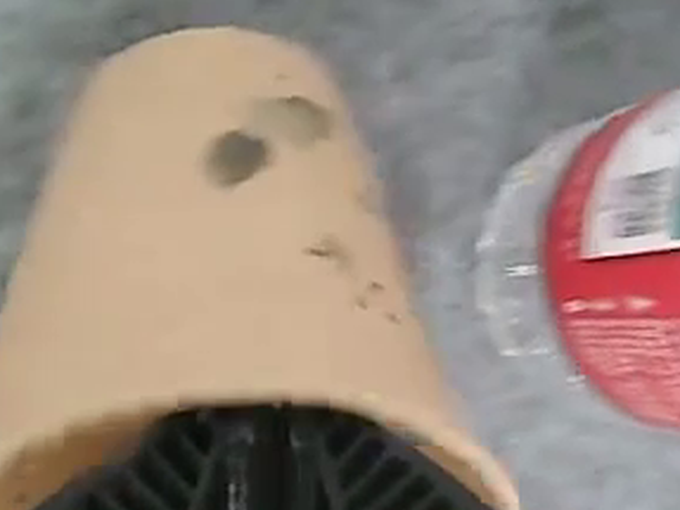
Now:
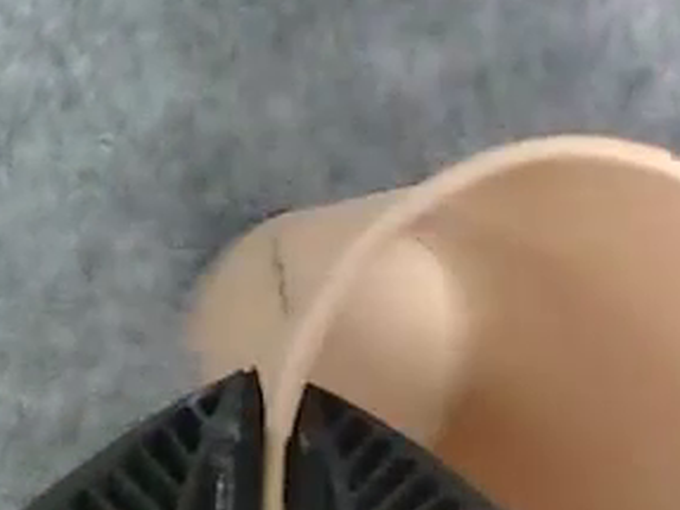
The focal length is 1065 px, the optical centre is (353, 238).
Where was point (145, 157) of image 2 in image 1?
out of view
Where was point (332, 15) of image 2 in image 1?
out of view
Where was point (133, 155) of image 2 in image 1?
out of view
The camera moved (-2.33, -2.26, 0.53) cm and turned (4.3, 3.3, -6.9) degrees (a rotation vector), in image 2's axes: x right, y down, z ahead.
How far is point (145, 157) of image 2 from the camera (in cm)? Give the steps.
Same point in image 1: out of view, so can't triangulate
Depth ≈ 20.2 cm
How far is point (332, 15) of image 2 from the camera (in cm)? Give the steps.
Same point in image 1: out of view, so can't triangulate
Depth ≈ 21.9 cm
